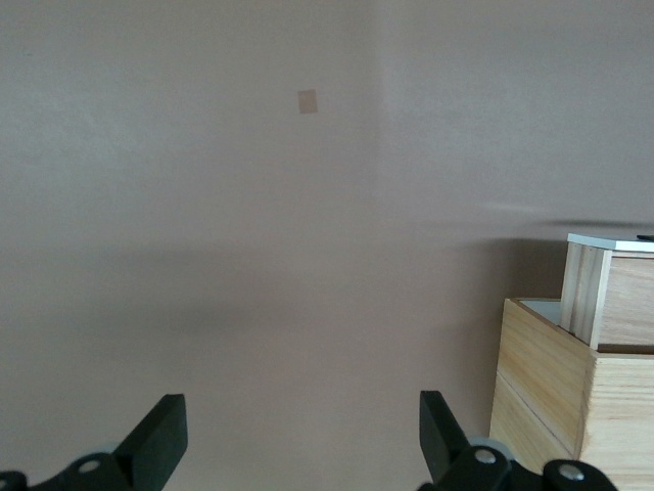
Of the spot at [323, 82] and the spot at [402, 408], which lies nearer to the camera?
spot at [323, 82]

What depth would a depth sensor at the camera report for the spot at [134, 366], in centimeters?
59.4

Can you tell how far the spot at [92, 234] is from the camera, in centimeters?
55.9

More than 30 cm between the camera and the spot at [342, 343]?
yes

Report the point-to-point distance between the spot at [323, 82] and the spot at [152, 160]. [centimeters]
25.6

